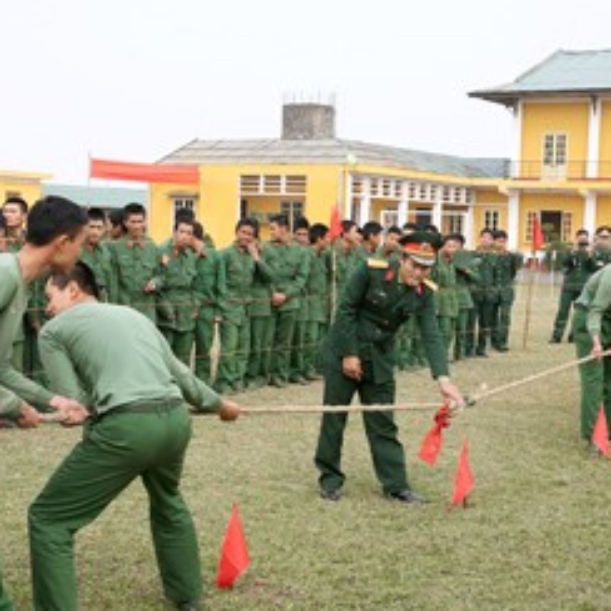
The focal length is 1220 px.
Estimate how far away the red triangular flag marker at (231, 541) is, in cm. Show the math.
Edge pixels: (236, 504), (220, 588)
True span parallel to the image plane ≈ 40.3 cm
Span in the image = sqrt((236 - 220)^2 + (588 - 504)^2) = 86 px
Depth = focal length * true span / span in the image = 1220 * 40.3 / 86 = 571.7 cm
